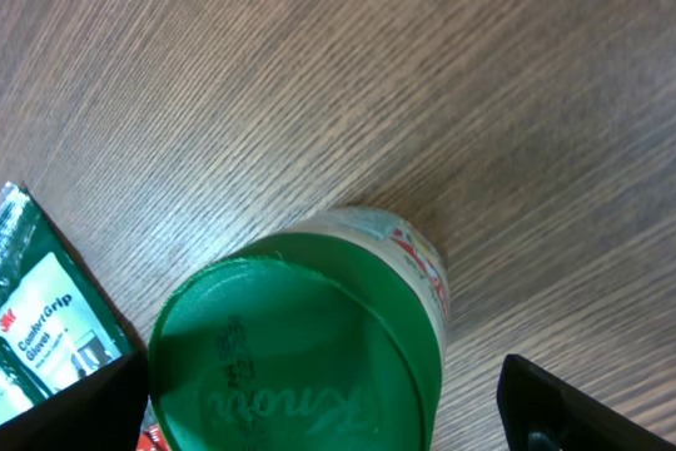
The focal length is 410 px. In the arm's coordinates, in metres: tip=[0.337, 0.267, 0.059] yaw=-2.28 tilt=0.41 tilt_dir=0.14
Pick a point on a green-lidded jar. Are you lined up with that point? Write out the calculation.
Green-lidded jar: pixel (304, 351)
Going straight down, the gripper lands at: (323, 373)
Gap right in the picture ~ 0.002 m
Gap up in the picture ~ 0.012 m
Picture right, in the arm's axes = (cos(yaw), sin(yaw)) = (cos(-2.28), sin(-2.28)) = (-0.651, -0.759)
Picture up, in the arm's axes = (-sin(yaw), cos(yaw)) = (0.759, -0.651)
Move = gap right * picture right + gap up * picture up = 0.002 * (-0.651, -0.759) + 0.012 * (0.759, -0.651) = (0.008, -0.009) m
Target = tip + move = (0.337, 0.267) + (0.008, -0.009) = (0.345, 0.258) m
Distance to move = sqrt(0.008**2 + (-0.009)**2) = 0.012 m
Lined up (within 0.02 m)? 0.012 < 0.02, so yes
